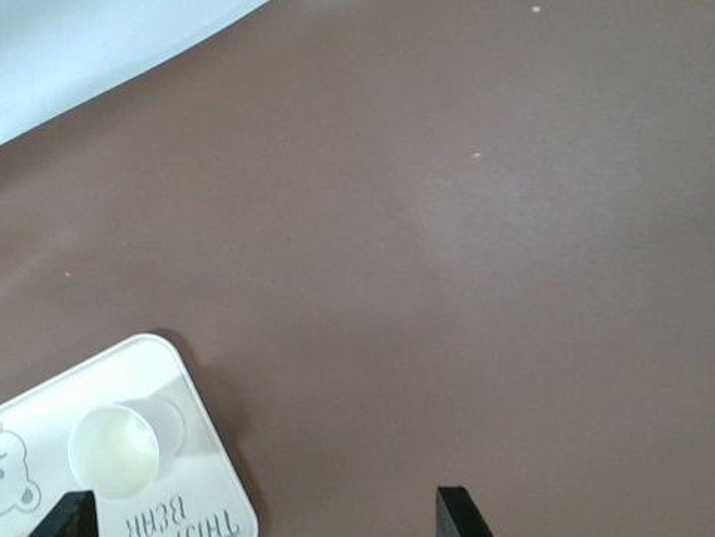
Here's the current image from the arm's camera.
Looking at the picture, what's the actual width of the cup at (116, 451)? (in centimetres) A rough figure will do. Tell me briefly.
Answer:
It measures about 10 centimeters.
Checking: how far is the tray at (205, 473) from my camera right now? (in centimetres) A rough figure will do. Tell me briefly.
Answer:
It's about 52 centimeters away.
Could you estimate how far the cup at (116, 451) is from the camera? (in centimetres) A rough figure will do. Tell me briefly.
Answer:
I'd say 50 centimeters.
